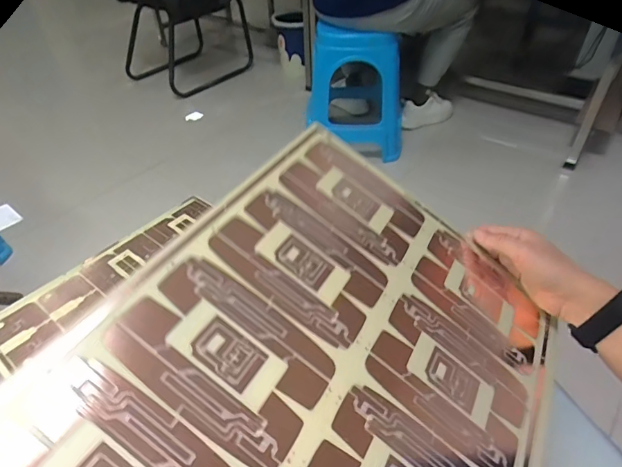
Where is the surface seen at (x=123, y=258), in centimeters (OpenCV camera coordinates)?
(-26.0, 3.5, 59.5)

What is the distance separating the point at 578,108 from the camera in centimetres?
158.9

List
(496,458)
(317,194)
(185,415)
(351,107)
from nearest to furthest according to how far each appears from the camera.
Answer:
(185,415) < (496,458) < (317,194) < (351,107)

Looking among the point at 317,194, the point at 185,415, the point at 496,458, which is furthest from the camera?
the point at 317,194

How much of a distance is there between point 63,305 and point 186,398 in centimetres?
34.9

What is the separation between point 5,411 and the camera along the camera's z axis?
0.241m

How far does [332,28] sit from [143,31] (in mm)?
1518

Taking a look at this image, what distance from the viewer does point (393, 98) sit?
5.169ft

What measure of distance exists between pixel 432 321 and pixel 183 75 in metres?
2.295

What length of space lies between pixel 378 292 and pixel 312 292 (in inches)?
2.52

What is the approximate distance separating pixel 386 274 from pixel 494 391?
13.5cm

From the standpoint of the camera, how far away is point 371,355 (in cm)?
34.1

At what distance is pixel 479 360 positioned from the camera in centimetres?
37.9

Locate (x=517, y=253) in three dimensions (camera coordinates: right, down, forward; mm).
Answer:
(207, 20, 431)

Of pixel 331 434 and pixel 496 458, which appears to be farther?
pixel 496 458

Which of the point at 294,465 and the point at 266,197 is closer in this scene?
the point at 294,465

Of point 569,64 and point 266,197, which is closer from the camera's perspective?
point 266,197

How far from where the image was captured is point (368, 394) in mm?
323

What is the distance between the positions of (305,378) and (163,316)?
0.111 metres

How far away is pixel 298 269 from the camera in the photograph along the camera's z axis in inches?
14.23

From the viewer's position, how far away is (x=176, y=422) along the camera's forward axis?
0.879ft

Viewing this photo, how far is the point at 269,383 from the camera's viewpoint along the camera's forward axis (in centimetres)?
30.1

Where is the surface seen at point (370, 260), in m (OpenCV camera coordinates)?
(0.056, 0.025, 0.398)
